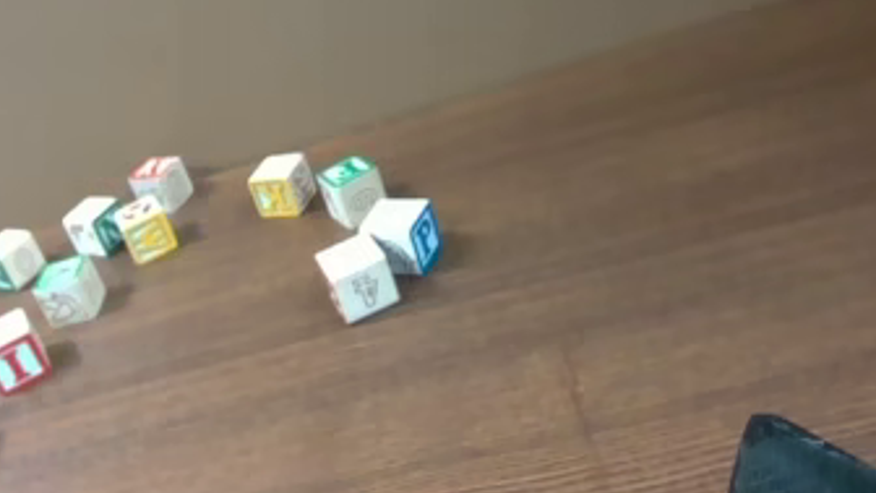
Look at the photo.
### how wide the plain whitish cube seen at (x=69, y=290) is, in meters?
roughly 0.039 meters

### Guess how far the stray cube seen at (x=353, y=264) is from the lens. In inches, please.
roughly 16.6 inches

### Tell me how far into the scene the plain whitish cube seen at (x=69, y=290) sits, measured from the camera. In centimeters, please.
roughly 50.3 centimeters

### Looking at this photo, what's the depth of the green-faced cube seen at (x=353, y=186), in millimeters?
roughly 502 millimeters

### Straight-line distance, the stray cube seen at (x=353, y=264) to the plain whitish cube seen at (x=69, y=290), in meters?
roughly 0.187 meters

